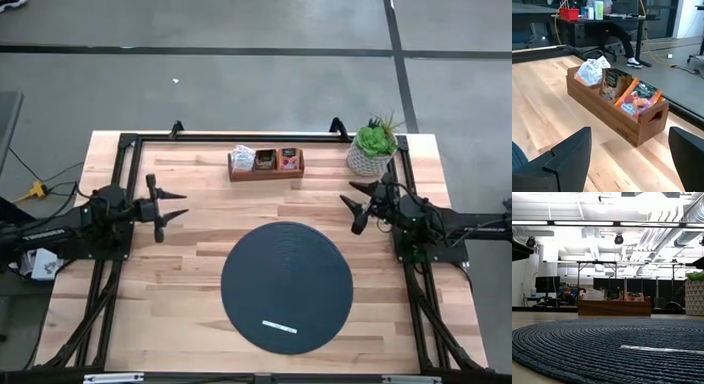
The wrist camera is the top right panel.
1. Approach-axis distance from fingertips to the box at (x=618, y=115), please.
0.193 metres
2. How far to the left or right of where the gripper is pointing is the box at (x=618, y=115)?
0.006 metres to the left
